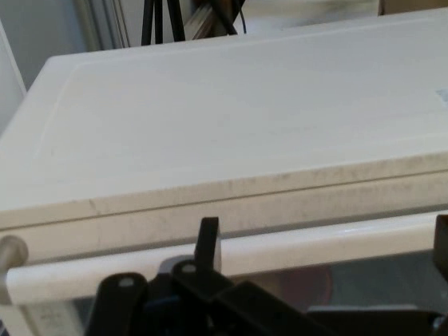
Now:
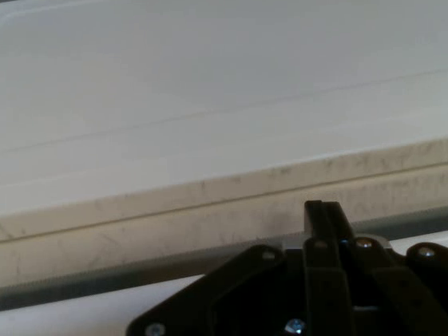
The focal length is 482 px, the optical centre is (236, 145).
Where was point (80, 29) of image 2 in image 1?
[136, 77]
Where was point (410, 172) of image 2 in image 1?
[371, 182]
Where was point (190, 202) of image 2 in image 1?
[220, 195]
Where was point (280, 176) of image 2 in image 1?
[282, 180]
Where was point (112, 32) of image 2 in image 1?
[161, 80]
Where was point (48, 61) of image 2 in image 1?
[114, 100]
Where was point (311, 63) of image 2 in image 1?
[308, 107]
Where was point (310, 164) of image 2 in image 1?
[302, 173]
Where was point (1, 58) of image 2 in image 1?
[78, 96]
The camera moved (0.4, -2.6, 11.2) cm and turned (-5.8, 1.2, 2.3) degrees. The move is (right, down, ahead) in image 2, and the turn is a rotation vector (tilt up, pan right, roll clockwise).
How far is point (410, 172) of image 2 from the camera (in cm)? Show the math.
Match in image 1: (371, 182)
Lens distortion: small
With the camera's turn undone = (371, 182) rotated by (5.8, -1.2, -2.3) degrees = (360, 128)
Disparity in x = 360 - 410 = -50 px
Pixels from centre = 360 - 236 = 124 px
Depth = (focal length · move right - pixels from centre · move ahead) / disparity = (482 · 0.4 - 124 · 11.2) / (-50) = (192.8 - 1388.8) / (-50) = -1196 / (-50) = 23.9 cm
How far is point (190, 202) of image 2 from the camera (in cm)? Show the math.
Match in image 1: (220, 195)
Lens distortion: small
With the camera's turn undone = (220, 195) rotated by (5.8, -1.2, -2.3) degrees = (211, 147)
Disparity in y = 147 - 202 = -55 px
Pixels from centre = 147 - 145 = 2 px
Depth = (focal length · move down - pixels from centre · move ahead) / disparity = (482 · (-2.6) - 2 · 11.2) / (-55) = (-1253.2 - 22.4) / (-55) = -1275.6 / (-55) = 23.2 cm
